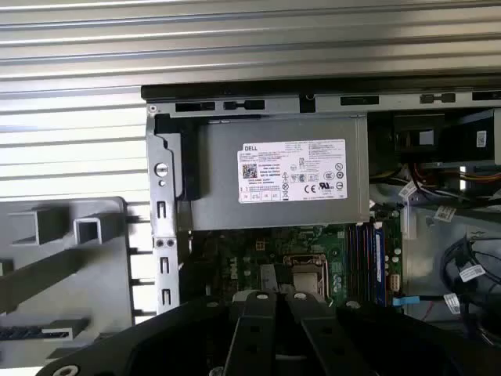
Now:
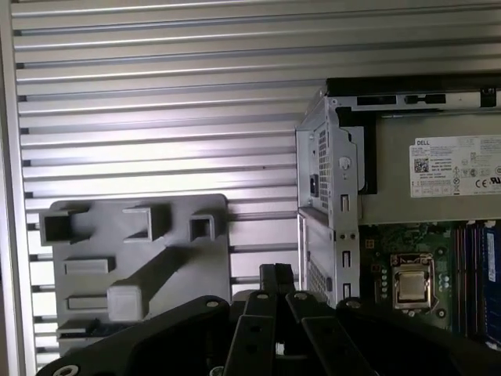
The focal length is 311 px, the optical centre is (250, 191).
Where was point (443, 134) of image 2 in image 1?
[271, 139]
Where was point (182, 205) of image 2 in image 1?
[79, 208]
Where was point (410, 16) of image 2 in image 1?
[302, 18]
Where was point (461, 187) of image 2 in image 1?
[290, 193]
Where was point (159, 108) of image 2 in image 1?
[55, 111]
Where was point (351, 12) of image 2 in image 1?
[244, 14]
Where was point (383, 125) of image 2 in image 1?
[211, 131]
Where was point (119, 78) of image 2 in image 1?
[13, 80]
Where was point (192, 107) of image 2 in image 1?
[87, 110]
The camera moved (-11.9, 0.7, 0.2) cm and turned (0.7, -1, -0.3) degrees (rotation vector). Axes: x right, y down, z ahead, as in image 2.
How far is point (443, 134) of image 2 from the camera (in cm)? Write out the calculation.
Same point in image 1: (271, 139)
Lens distortion: small
With the camera's turn undone = (271, 139) rotated by (-0.7, 1, 0.3) degrees = (277, 143)
Disparity in x = 277 − 443 = -166 px
Pixels from centre = 277 − 250 = 27 px
Depth = (focal length × move right − pixels from centre × move ahead) ÷ disparity = (311 × (-11.9) − 27 × 0.2) ÷ (-166) = (-3700.9 − 5.4) ÷ (-166) = -3706.3 ÷ (-166) = 22.3 cm
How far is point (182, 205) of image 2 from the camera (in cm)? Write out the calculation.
Same point in image 1: (79, 208)
Lens distortion: small
With the camera's turn undone = (79, 208) rotated by (-0.7, 1, 0.3) degrees = (86, 211)
Disparity in x = 86 − 182 = -96 px
Pixels from centre = 86 − 250 = -164 px
Depth = (focal length × move right − pixels from centre × move ahead) ÷ disparity = (311 × (-11.9) − (-164) × 0.2) ÷ (-96) = (-3700.9 − (-32.8)) ÷ (-96) = -3668.1 ÷ (-96) = 38.2 cm
